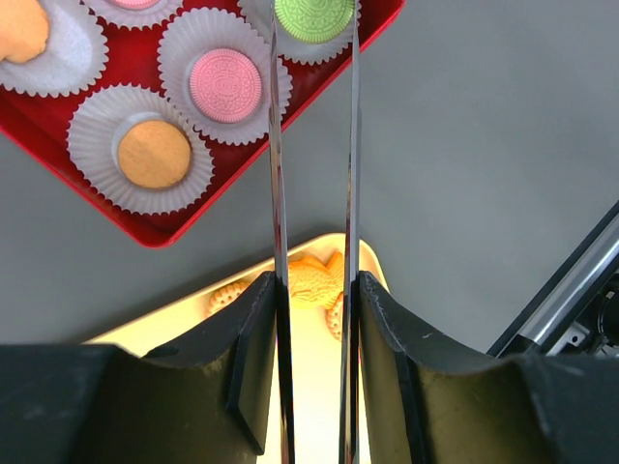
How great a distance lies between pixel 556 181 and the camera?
32.4 cm

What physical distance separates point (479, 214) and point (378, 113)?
0.120 metres

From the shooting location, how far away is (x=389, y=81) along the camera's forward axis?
272 mm

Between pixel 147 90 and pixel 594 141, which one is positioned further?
pixel 594 141

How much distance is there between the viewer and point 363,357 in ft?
0.425

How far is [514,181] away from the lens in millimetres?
313

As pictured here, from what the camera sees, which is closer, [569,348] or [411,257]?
[411,257]

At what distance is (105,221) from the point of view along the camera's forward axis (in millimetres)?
245

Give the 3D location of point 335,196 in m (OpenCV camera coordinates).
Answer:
(0.015, -0.026, 0.279)

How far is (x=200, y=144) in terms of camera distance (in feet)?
0.748

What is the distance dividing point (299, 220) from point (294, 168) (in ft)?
0.124

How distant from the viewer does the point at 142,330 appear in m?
0.261

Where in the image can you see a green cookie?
[312,17]

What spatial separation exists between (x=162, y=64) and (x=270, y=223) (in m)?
0.120

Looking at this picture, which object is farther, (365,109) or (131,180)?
(365,109)

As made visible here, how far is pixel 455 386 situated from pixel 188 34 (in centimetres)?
23.8

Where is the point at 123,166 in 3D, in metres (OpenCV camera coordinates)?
(-0.118, -0.041, 0.232)

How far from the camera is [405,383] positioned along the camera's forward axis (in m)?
0.066
